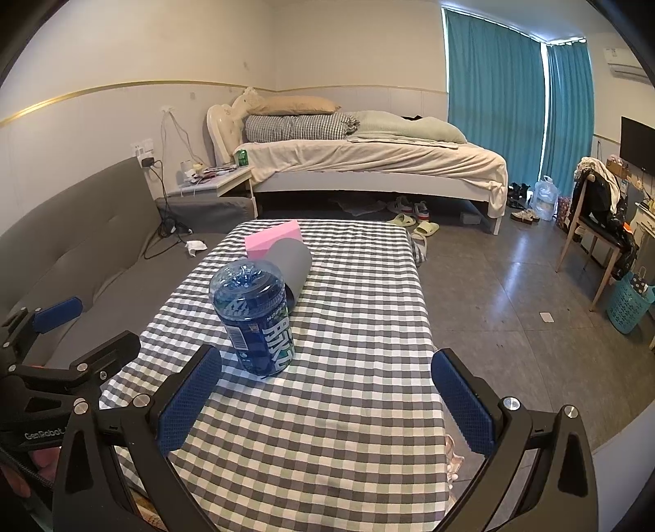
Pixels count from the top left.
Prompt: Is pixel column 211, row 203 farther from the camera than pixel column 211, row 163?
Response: no

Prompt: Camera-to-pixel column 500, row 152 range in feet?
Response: 8.2

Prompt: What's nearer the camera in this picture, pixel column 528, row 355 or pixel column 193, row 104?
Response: pixel column 528, row 355

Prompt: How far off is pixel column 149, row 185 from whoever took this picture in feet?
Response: 3.5

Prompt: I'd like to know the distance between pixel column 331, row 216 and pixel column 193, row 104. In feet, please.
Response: 4.5

